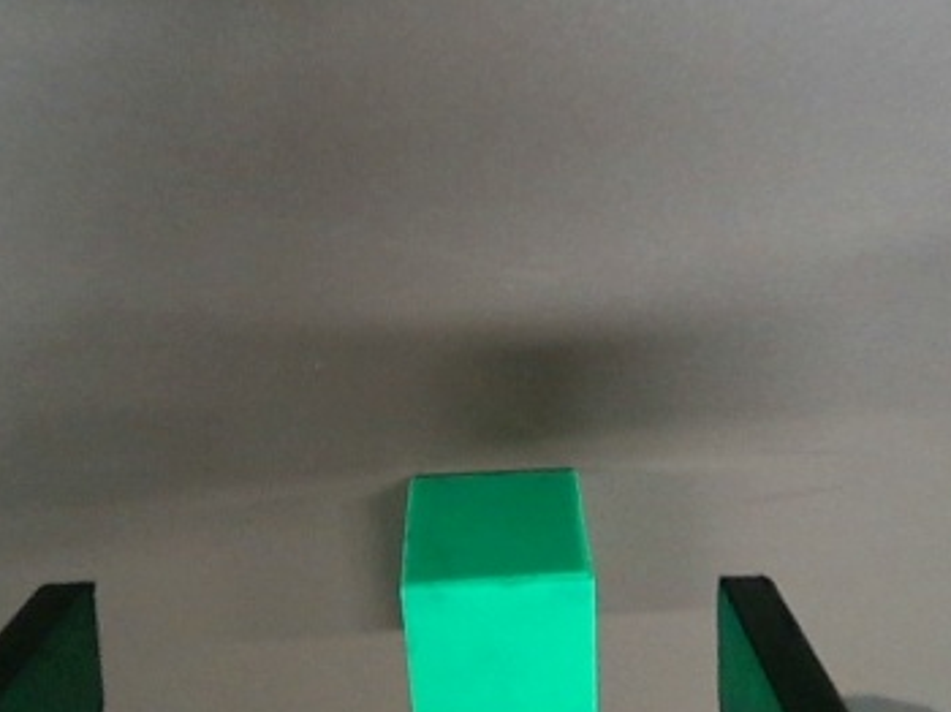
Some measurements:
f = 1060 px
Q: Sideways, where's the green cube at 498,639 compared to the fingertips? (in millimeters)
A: Right 14 millimeters
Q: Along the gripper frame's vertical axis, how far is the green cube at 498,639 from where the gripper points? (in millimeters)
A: Down 21 millimeters
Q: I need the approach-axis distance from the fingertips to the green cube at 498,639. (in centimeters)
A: 2.6 centimeters
